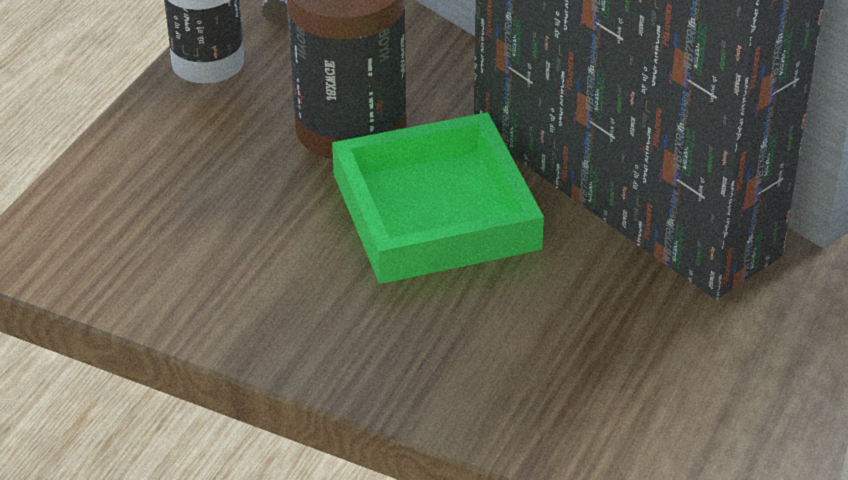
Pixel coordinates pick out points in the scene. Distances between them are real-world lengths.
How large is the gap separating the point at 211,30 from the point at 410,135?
13.9cm

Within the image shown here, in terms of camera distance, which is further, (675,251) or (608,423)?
(675,251)

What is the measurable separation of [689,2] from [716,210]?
0.365ft

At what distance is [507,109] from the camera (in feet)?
3.361

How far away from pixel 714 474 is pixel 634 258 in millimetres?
150

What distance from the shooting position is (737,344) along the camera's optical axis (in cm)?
93.3

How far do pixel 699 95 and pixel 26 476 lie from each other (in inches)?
53.66

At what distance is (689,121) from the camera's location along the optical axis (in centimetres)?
90.7

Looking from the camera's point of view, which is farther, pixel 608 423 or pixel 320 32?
pixel 320 32

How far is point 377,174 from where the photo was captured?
3.371 ft

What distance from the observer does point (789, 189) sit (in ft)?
3.105

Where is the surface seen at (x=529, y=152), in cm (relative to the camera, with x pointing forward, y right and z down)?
(102.6, 5.7, -4.8)

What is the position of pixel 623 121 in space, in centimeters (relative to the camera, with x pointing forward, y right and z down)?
(94.8, 10.0, -6.0)

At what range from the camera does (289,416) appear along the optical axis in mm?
913

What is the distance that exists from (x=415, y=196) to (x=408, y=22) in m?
0.165

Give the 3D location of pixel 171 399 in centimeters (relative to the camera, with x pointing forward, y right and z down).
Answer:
(217.1, -29.1, 18.4)

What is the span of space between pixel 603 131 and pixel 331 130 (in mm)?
156

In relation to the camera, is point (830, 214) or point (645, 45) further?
point (830, 214)

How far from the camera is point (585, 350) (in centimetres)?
93.0

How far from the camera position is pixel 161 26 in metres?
2.720

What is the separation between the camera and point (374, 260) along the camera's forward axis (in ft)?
3.174
